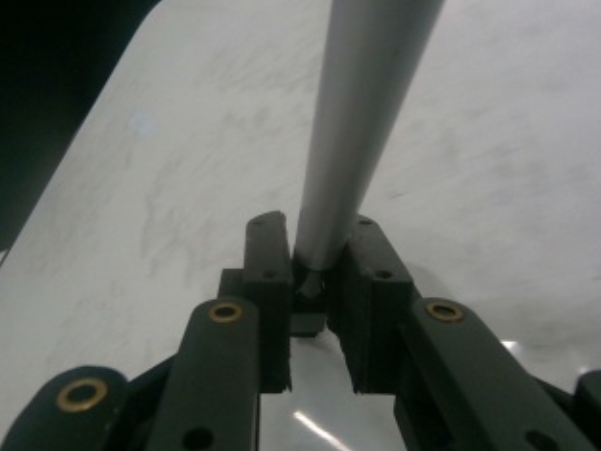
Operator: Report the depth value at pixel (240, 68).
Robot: 20.1 cm
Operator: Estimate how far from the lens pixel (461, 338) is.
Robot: 6.5 cm
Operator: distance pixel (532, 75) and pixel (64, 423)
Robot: 13.3 cm
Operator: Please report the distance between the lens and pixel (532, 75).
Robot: 11.9 cm
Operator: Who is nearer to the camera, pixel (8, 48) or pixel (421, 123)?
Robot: Pixel (421, 123)
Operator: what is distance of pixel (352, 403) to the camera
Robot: 11.0 cm
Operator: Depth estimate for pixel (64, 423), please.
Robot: 5.0 cm
